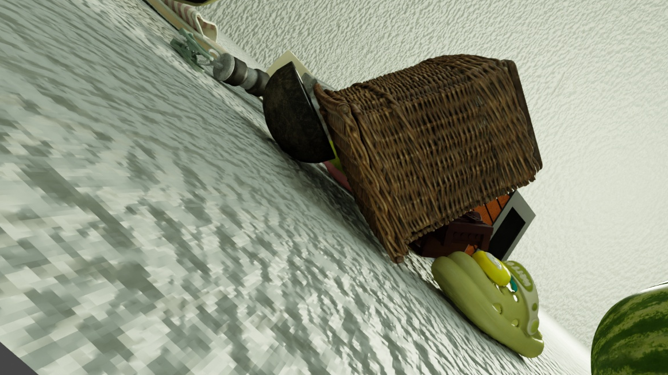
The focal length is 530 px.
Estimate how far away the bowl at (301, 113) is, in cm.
60.7
